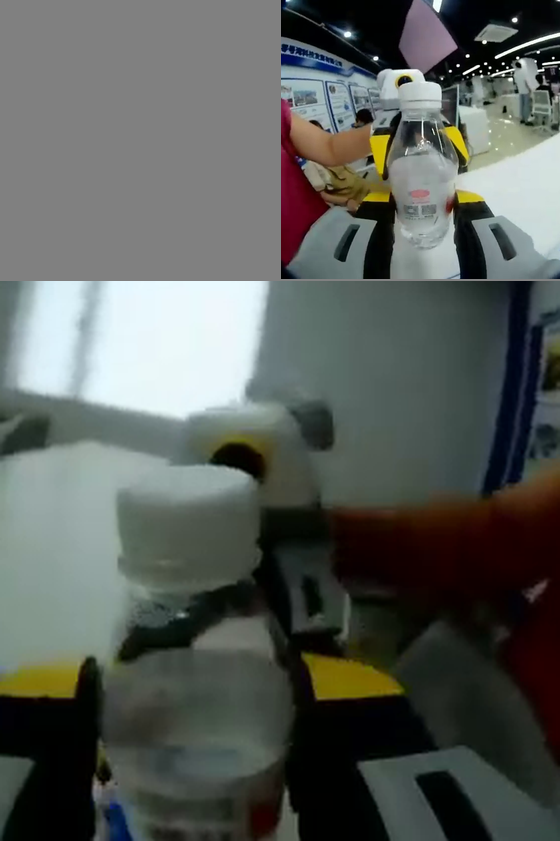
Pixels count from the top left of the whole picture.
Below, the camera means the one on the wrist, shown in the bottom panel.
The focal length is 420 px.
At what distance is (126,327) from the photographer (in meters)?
2.240

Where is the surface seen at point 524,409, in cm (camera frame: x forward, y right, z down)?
(208.0, 149.2, -77.9)

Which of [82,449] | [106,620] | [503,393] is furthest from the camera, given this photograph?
[503,393]

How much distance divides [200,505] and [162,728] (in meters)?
0.053

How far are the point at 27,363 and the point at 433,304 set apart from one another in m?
2.750

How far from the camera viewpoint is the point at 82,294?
213.5cm

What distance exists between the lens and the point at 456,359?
7.399 ft

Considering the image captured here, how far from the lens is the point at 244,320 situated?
2235 mm

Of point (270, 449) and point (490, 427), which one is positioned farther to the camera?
point (490, 427)

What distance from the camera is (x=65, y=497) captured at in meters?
1.116

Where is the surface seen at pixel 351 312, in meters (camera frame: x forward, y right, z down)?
(2.177, 0.491, -1.429)

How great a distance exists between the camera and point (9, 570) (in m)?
0.656

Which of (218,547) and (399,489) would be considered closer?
(218,547)

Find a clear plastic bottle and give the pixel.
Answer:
(195,700)

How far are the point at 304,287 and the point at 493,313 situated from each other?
1.270m

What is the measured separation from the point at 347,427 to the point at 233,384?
0.737 metres

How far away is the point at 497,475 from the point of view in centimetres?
231.6

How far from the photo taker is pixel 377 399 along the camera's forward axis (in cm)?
235.8
